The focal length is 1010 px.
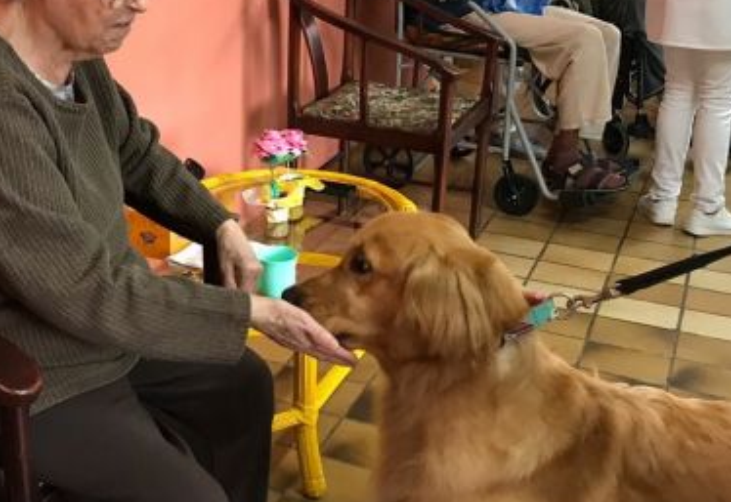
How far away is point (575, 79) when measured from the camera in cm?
352

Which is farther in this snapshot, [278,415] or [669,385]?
[669,385]

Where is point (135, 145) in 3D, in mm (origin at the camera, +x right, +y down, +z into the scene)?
(-384, -176, 1660)

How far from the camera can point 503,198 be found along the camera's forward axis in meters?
3.67

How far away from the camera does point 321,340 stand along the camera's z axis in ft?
4.61

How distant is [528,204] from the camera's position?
143 inches

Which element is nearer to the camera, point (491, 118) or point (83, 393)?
point (83, 393)

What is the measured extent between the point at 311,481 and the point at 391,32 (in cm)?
246

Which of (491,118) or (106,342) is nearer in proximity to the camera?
(106,342)

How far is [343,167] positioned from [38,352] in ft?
7.82

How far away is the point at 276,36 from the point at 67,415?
6.95ft

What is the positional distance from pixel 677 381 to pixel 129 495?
1677 mm

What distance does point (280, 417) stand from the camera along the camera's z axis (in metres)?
2.04

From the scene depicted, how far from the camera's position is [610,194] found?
3.68 meters

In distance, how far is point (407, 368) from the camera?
56.8 inches

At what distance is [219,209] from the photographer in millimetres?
1735

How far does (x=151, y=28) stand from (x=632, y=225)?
6.27 ft

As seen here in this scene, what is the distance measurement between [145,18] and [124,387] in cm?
131

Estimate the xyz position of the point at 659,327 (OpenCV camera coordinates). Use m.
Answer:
(0.81, 0.21, 2.89)

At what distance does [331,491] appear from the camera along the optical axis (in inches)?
82.9

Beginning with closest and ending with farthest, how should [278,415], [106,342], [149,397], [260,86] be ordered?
[106,342], [149,397], [278,415], [260,86]

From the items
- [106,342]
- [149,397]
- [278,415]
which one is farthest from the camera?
[278,415]

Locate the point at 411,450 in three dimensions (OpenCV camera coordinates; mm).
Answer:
(64, 284, 1464)
